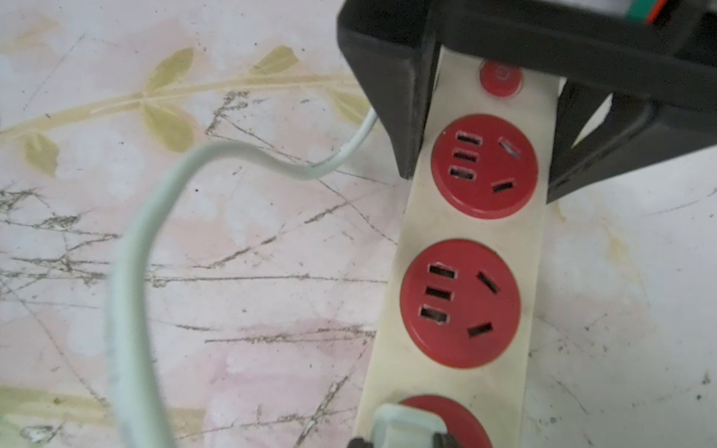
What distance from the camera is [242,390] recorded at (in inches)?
5.77

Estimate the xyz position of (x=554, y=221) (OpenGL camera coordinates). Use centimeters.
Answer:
(8.4, 0.1, -16.0)

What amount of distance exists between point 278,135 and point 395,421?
12.8cm

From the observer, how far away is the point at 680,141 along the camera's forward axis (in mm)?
87

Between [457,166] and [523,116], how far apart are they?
0.033 m

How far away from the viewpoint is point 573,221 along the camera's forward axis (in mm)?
160

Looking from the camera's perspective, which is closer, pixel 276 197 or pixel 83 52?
pixel 276 197

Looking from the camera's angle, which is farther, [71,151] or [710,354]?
[71,151]

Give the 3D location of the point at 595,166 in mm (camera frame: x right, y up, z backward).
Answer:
(70, 16, -109)

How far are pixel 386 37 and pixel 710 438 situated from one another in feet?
0.565

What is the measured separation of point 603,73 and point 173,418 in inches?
6.43

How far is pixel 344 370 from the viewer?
0.481 ft

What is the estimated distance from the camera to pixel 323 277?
159 mm

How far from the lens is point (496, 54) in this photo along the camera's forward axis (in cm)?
8.2

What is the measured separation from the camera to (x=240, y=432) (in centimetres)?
14.2

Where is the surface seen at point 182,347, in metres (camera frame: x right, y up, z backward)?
(-0.065, -0.043, -0.153)

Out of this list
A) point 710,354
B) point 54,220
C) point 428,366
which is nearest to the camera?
point 428,366

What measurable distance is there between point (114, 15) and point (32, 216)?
0.099 m

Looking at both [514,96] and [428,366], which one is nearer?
[428,366]

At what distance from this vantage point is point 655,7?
0.068 meters

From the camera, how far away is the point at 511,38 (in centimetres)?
7.7

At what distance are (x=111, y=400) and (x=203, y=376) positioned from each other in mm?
32

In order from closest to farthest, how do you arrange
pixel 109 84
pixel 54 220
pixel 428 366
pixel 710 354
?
pixel 428 366 → pixel 710 354 → pixel 54 220 → pixel 109 84
